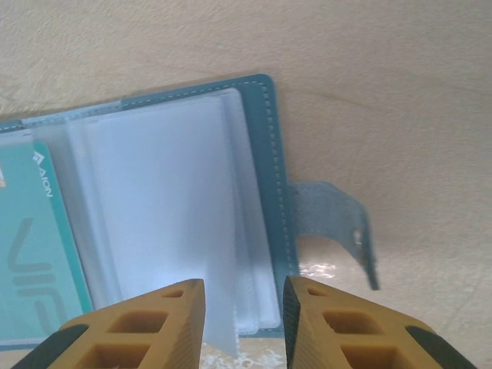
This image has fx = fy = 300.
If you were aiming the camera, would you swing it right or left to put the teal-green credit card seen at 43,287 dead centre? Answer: left
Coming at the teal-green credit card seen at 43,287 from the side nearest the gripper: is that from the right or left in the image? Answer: right
